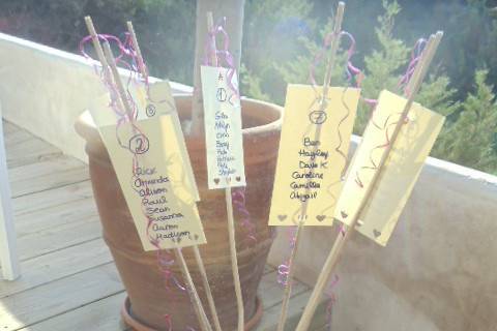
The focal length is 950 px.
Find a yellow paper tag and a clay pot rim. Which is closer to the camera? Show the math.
Yellow paper tag: pixel (153, 175), depth ≈ 125.7 cm
Clay pot rim: pixel (253, 131), depth ≈ 148.3 cm
Depths: 125.7 < 148.3
Closer to the camera: yellow paper tag
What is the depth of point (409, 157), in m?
1.231
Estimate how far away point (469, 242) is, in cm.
150.0
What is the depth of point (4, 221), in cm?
180.4
